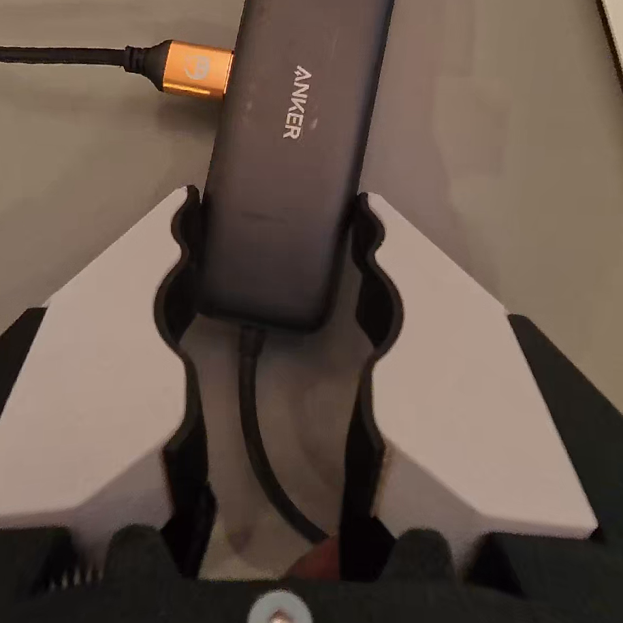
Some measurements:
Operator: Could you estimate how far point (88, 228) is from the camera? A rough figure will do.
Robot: Roughly 7 inches
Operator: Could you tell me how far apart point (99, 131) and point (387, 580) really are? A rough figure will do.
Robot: Roughly 6 inches
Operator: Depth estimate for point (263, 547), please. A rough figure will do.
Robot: Roughly 7 inches
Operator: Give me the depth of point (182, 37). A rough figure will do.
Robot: Roughly 6 inches
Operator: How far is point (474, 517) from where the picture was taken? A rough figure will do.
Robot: Roughly 3 inches
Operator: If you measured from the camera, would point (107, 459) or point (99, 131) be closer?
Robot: Point (107, 459)
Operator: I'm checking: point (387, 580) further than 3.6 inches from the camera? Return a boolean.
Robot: False
